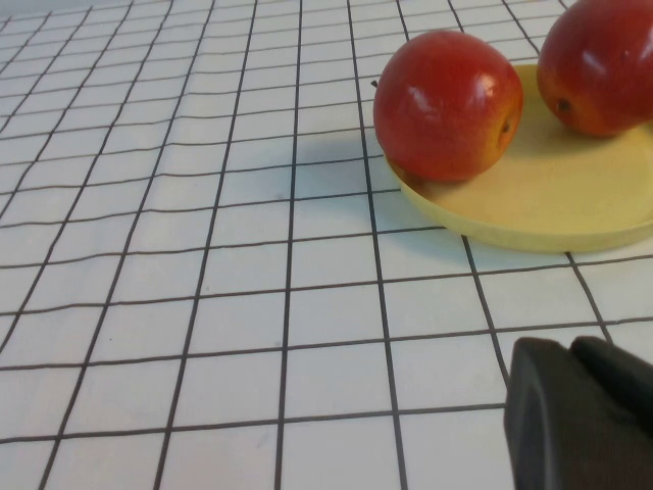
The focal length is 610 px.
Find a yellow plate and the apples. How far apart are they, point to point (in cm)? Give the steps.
Yellow plate: at (551, 199), depth ≈ 34.7 cm
Apples: at (449, 105), depth ≈ 32.0 cm
Gap across the image ≈ 7.8 cm
Depth gap = 34.7 − 32.0 = 2.7 cm
Total distance = √(gap across the image² + depth gap²) = √(7.8² + 2.7²) = 8.3 cm
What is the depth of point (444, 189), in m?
0.36
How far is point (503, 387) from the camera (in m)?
0.26
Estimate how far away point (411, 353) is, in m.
0.28
